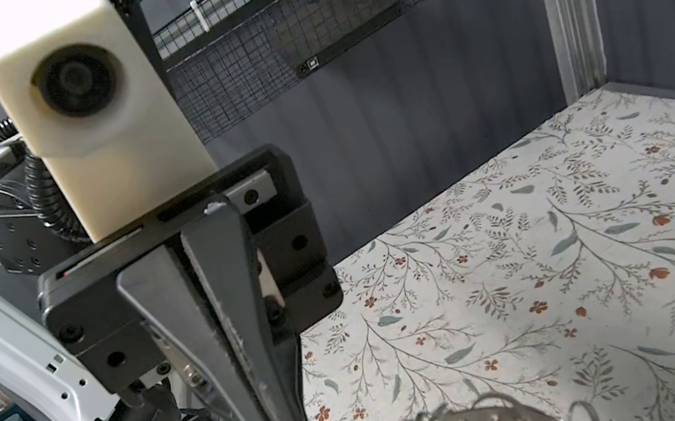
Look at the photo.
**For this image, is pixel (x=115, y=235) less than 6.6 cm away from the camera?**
no

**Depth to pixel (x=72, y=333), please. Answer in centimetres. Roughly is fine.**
15 cm

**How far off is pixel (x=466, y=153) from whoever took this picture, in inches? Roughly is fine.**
33 in

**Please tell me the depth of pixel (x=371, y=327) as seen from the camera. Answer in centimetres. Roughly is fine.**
58 cm

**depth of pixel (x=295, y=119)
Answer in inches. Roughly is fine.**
28 in

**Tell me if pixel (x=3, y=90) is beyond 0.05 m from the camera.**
yes

